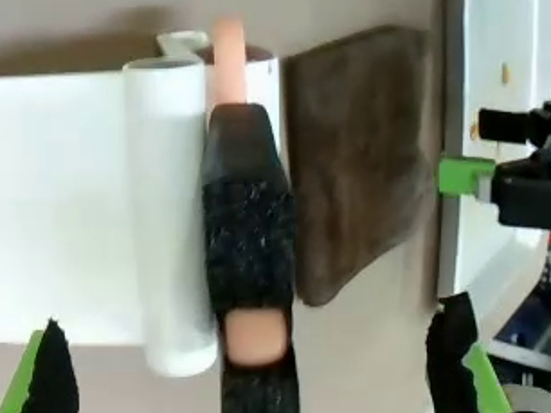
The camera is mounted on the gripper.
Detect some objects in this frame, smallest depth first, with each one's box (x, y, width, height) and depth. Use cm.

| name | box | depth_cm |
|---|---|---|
| white paper roll | [124, 58, 94, 319] | 19.6 |
| orange paper piece | [212, 18, 35, 87] | 24.1 |
| brown leather pouch | [283, 27, 151, 280] | 43.0 |

